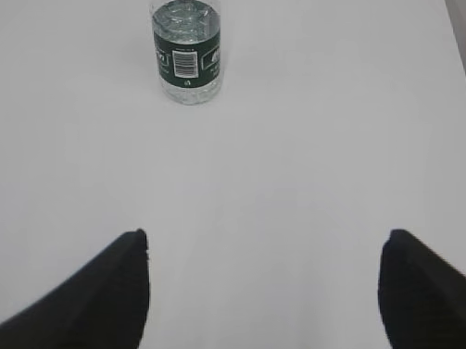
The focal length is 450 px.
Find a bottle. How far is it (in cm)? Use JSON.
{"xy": [184, 29], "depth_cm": 37.7}
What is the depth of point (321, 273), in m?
0.354
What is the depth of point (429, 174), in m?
0.422
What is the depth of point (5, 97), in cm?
43.2
